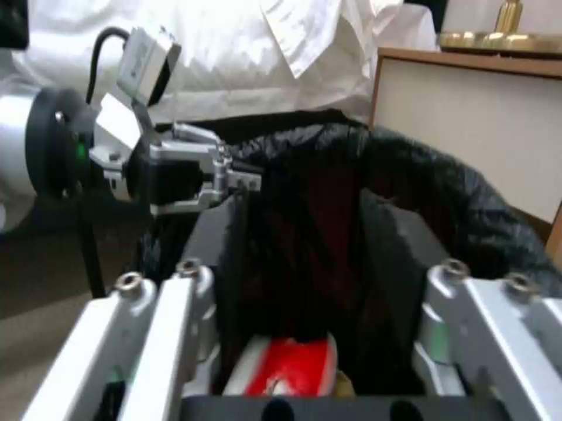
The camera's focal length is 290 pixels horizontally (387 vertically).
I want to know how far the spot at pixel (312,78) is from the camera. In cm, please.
I'd say 58.6 cm.
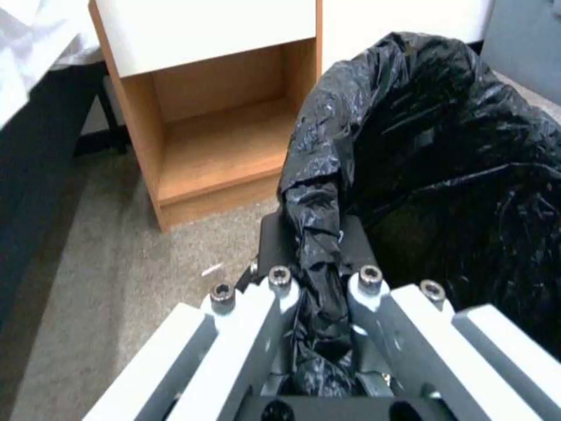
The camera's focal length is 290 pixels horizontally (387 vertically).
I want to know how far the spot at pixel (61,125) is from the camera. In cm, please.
I'd say 47.4 cm.
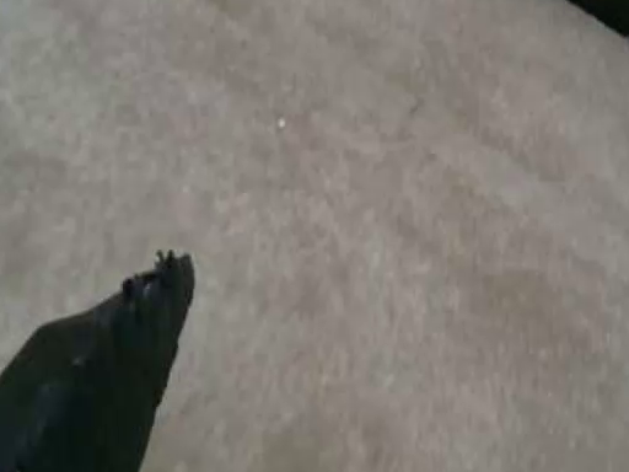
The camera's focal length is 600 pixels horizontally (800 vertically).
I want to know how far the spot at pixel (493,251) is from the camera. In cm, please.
I'd say 42.6 cm.
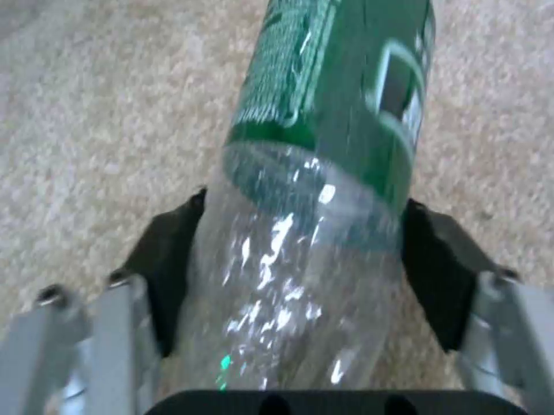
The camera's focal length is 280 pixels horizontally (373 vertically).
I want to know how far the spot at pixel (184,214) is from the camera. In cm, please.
I'd say 10.3 cm.
